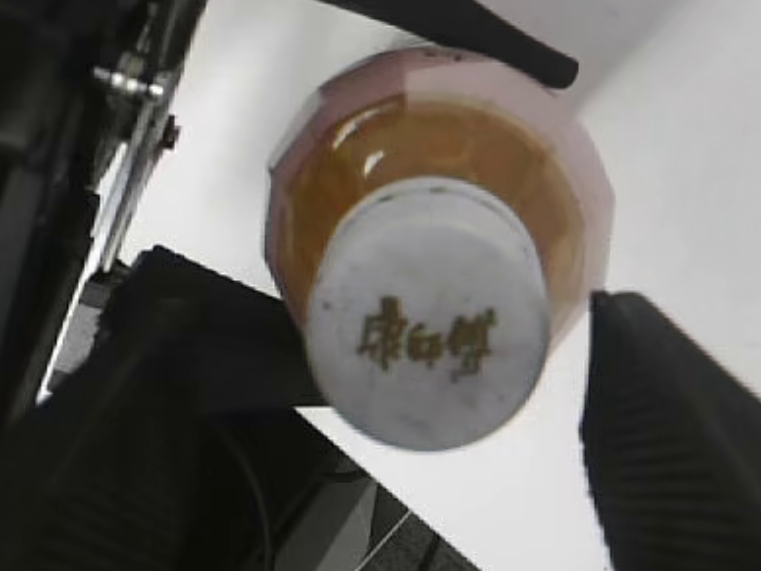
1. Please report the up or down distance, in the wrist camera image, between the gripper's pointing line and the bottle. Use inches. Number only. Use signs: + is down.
-1.0
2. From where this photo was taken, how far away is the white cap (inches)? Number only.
4.1
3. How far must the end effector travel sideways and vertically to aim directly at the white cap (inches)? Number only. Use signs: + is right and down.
[0.1, -0.7]
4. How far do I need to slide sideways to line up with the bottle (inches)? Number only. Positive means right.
0.2
